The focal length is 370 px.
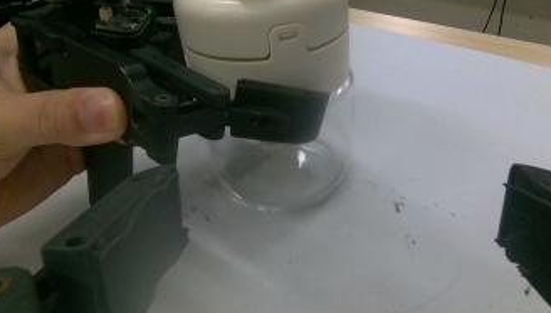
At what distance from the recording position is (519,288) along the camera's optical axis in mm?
155

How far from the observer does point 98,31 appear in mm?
150

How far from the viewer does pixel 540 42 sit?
1234 mm

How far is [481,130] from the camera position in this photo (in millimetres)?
245

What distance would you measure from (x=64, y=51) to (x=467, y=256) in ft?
0.638

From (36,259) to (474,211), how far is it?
238mm

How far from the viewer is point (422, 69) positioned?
32.0 centimetres

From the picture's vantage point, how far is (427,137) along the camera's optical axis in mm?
245

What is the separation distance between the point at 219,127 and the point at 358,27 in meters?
0.319

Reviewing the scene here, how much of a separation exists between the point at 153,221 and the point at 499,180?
0.672ft

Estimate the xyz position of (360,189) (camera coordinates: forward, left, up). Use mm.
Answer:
(215, -51, -20)

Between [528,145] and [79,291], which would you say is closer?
[79,291]

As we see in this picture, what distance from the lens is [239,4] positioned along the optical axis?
14.2 cm

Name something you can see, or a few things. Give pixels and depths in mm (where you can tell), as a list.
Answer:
- white sheet (422, 233): 185 mm
- cream lid (266, 26): 142 mm
- clear glass jar (288, 167)

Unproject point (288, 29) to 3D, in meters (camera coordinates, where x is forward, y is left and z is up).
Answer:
(0.144, -0.005, 0.050)

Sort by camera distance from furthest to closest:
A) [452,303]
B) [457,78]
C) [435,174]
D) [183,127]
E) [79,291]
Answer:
1. [457,78]
2. [435,174]
3. [452,303]
4. [183,127]
5. [79,291]

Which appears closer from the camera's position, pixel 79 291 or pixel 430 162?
pixel 79 291

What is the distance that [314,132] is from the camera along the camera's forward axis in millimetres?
154
